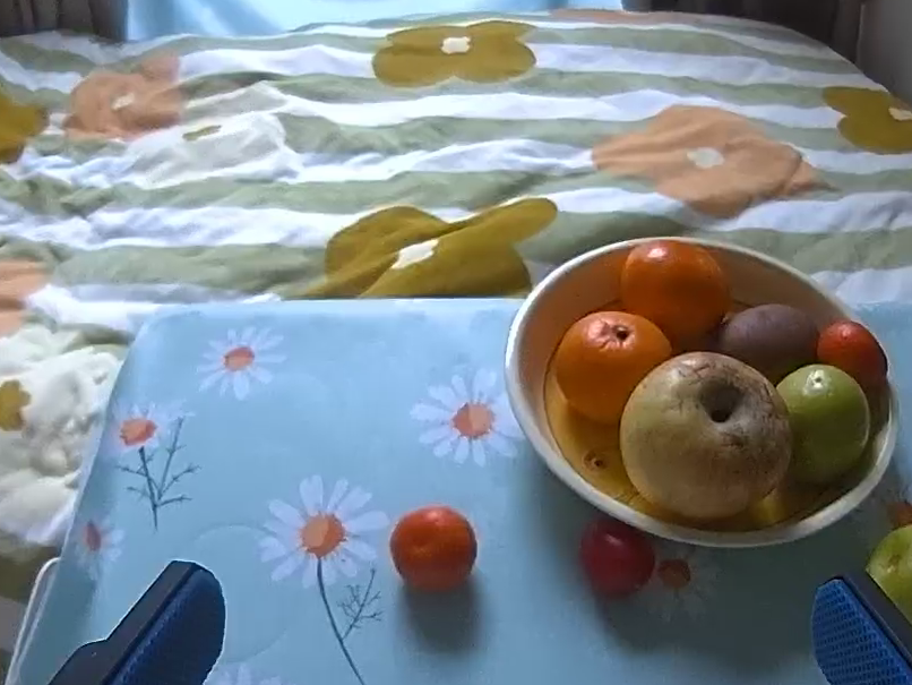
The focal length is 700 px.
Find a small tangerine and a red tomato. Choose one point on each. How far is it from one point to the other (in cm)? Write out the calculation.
Small tangerine: at (433, 547), depth ≈ 27.5 cm
Red tomato: at (618, 556), depth ≈ 27.8 cm
Difference in the image plane ≈ 7.5 cm
Depth difference = 27.8 - 27.5 = 0.3 cm
Total distance = √(difference in the image plane² + depth difference²) = √(7.5² + 0.3²) = 7.5 cm
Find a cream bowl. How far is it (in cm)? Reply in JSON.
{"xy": [527, 358], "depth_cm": 34.8}
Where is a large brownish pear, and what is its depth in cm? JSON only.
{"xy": [705, 437], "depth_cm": 26.3}
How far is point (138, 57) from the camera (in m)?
1.077
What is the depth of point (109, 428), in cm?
33.1
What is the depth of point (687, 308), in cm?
35.1
